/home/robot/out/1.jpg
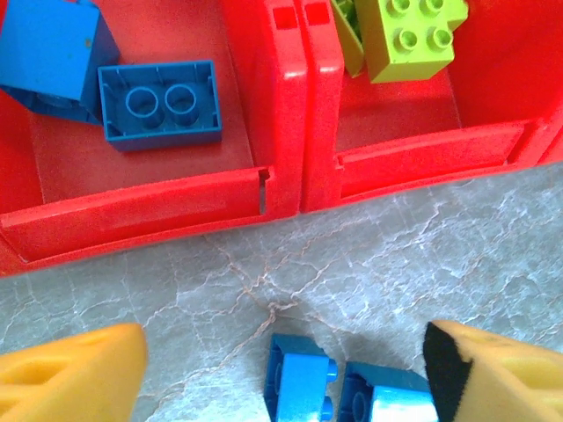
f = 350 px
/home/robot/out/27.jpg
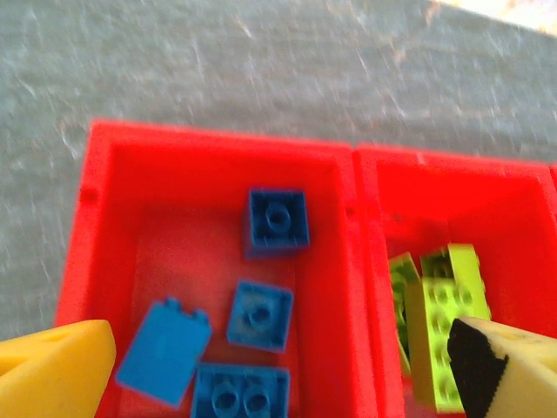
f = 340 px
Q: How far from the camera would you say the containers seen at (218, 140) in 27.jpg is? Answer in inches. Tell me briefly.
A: Depth: 6.1 inches.
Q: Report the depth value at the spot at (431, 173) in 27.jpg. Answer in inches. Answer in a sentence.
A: The spot at (431, 173) in 27.jpg sits about 7.0 inches away.
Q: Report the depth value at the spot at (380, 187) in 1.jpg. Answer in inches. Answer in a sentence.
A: Its depth is about 5.8 inches.
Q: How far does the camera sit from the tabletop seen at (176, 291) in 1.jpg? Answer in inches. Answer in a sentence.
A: Its depth is about 6.5 inches.
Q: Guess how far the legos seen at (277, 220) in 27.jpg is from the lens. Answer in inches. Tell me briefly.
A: Roughly 7.6 inches from the viewpoint.
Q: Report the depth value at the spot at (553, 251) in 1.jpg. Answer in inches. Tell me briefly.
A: 8.0 inches, roughly.
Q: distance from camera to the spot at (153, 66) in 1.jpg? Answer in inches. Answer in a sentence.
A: It's roughly 5.7 inches from the lens.
